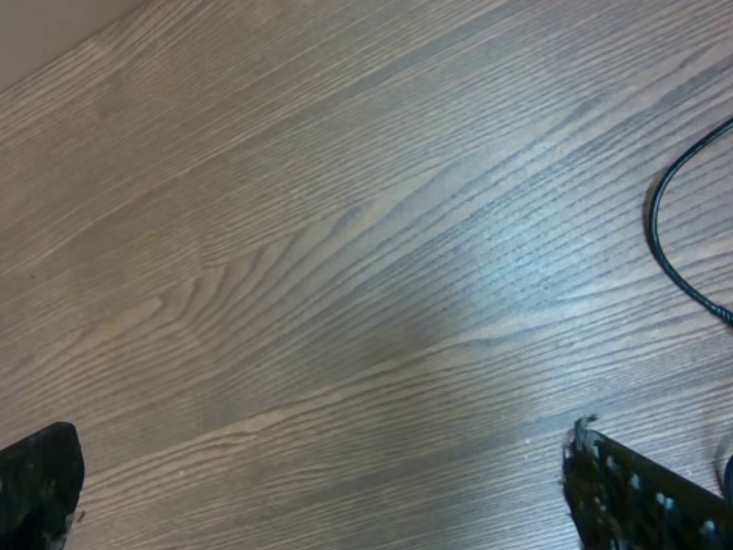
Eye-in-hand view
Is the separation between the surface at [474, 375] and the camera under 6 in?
No.

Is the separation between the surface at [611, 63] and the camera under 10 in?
No.

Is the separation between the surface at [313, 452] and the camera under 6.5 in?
No.

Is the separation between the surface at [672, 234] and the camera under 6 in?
No.

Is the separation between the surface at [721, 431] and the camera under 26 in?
Yes.

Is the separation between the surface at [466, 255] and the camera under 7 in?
No.

